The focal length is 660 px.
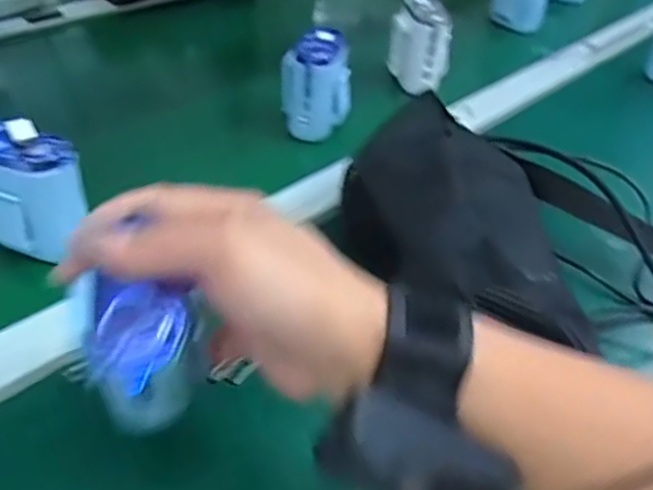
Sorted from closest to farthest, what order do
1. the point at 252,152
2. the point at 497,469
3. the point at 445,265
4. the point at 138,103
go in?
the point at 497,469 < the point at 445,265 < the point at 138,103 < the point at 252,152

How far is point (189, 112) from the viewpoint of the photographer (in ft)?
3.10

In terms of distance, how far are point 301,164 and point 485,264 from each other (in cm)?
72.8

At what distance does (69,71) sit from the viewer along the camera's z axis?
827mm

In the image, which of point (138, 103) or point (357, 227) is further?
point (138, 103)

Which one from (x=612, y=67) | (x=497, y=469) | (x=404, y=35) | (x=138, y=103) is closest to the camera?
(x=497, y=469)

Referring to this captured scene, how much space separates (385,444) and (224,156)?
819mm

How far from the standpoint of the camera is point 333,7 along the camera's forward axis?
110.9 cm

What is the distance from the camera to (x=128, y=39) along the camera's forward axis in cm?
86.4

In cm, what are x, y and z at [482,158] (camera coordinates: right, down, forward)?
(11.0, -6.1, 46.6)

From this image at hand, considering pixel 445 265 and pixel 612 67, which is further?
pixel 612 67

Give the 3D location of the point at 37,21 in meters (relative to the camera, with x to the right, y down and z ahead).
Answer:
(-0.330, -0.255, 0.753)

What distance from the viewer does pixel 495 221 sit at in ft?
1.37

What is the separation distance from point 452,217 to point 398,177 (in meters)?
0.04

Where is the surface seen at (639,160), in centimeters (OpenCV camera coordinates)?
(35.6, -9.6, 75.1)

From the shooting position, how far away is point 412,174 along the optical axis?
1.380ft

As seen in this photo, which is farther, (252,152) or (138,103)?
(252,152)

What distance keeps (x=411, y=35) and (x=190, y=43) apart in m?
0.38

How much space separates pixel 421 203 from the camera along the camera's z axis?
0.41 meters

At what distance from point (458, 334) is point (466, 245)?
0.476ft

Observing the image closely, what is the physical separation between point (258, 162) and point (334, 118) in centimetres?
44.2

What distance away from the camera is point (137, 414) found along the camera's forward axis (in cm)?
29.2

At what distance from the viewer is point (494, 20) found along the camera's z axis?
2.872 feet
